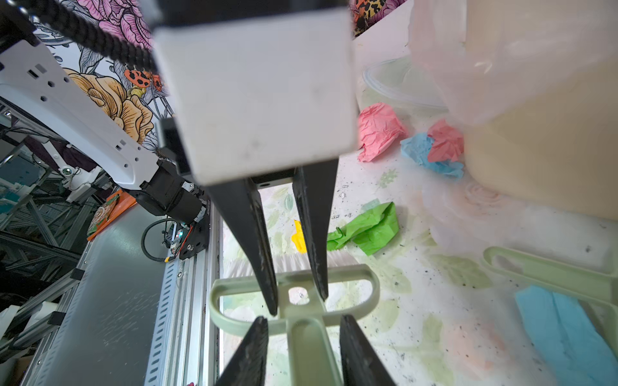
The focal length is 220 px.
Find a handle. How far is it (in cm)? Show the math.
Location: (539, 268)
Edges: (544, 287), (552, 260)
Size in the image = √((552 − 544)² + (287 − 260)²) = 28 px
Real size ≈ 2.1 cm
Distance = focal length × real size ÷ size in the image = 220 × 2.1 ÷ 28 = 16.5 cm
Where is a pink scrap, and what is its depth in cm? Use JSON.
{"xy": [380, 127], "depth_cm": 33.5}
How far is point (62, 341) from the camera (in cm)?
51.1
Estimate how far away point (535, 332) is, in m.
0.167
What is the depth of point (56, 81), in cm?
26.3
